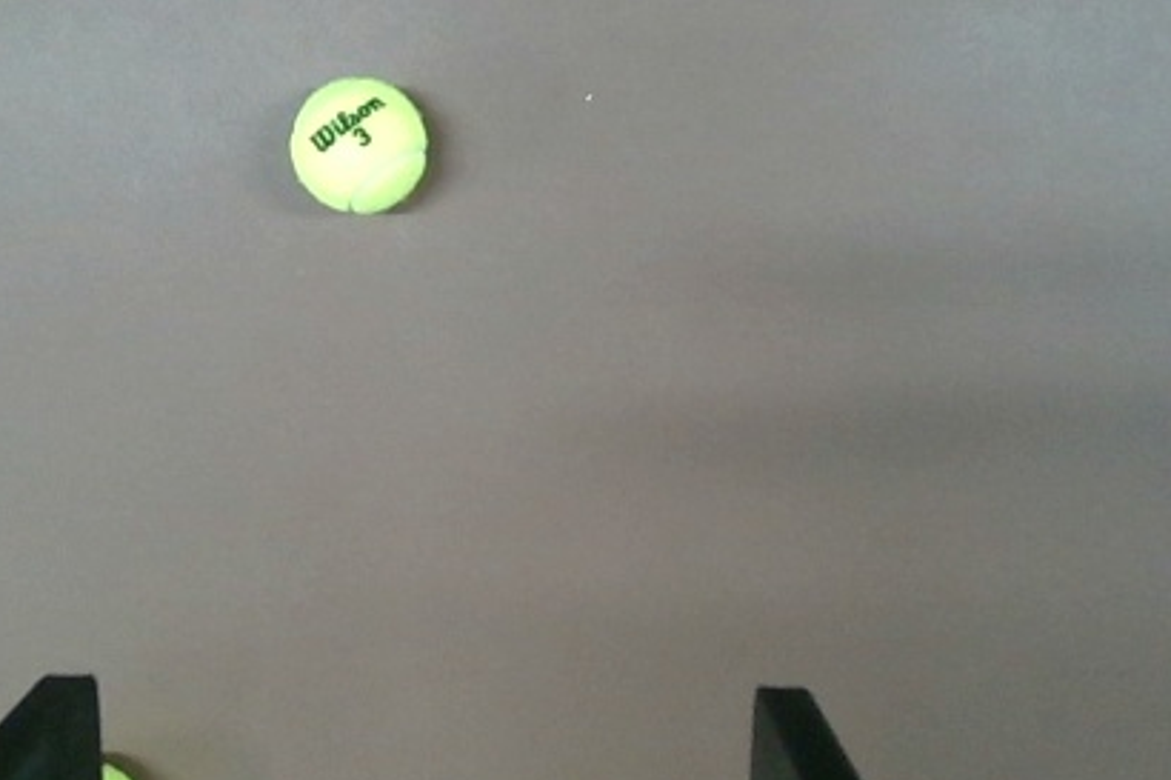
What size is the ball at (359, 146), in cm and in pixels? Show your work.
Actual size ~ 6.7 cm
Opposite edges: (359, 78), (359, 212)
Apparent size = 212 - 78 = 134 px
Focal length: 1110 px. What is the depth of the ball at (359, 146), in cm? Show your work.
Distance from the camera = focal length * actual size / apparent size = 1110 * 6.7 / 134 = 55.5 cm
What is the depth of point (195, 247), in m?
0.613
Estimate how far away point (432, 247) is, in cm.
61.0
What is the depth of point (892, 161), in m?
0.598
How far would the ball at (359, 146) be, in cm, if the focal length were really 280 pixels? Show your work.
Distance from the camera = focal length * actual size / apparent size = 280 * 6.7 / 134 = 14.0 cm
